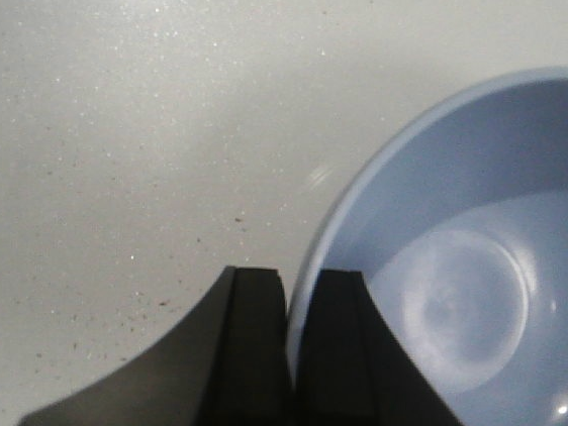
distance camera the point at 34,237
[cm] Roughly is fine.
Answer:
17 centimeters
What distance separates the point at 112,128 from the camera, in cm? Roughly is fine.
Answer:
17 centimeters
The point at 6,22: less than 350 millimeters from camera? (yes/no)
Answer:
Yes
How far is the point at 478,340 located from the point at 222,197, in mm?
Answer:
98 millimeters
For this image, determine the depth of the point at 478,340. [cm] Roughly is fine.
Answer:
17 centimeters
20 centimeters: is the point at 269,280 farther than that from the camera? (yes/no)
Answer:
No
